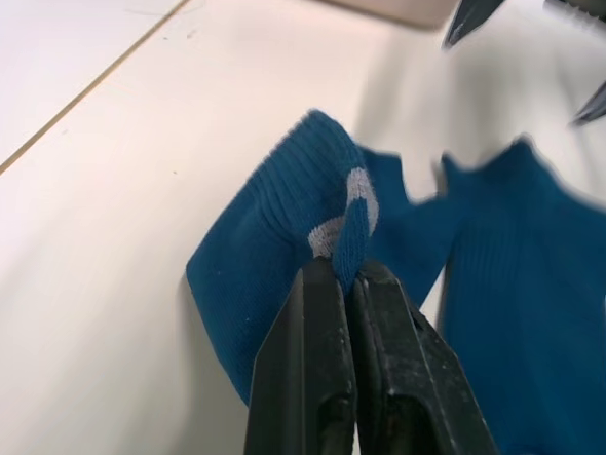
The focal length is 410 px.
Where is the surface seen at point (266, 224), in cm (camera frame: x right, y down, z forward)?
(-1.1, -0.1, 11.7)

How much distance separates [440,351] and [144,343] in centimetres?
10.5

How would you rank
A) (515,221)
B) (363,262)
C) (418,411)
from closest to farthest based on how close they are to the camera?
(418,411), (363,262), (515,221)

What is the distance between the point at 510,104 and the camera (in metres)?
0.27

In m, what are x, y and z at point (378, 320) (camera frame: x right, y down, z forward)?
(0.012, 0.015, 0.066)

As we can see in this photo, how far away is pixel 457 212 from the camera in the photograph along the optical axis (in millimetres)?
192

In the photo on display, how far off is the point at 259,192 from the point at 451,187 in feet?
0.39

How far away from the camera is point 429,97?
25.8 centimetres

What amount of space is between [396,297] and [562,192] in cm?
18.8

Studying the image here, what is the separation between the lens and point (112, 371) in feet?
0.42

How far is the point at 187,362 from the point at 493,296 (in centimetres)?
12.4

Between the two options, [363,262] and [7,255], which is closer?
[363,262]

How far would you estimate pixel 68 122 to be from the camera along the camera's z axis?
18.4 cm

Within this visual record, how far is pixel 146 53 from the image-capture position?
222 mm

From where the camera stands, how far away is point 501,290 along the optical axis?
0.559 ft

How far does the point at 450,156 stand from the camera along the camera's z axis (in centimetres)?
22.0

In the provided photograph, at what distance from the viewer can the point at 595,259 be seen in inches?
7.56

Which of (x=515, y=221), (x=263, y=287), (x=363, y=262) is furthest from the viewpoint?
(x=515, y=221)

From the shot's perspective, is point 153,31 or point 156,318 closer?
point 156,318

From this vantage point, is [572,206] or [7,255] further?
[572,206]

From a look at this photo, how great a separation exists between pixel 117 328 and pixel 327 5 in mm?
269

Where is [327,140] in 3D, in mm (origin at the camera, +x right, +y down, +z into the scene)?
(7, -24, 112)
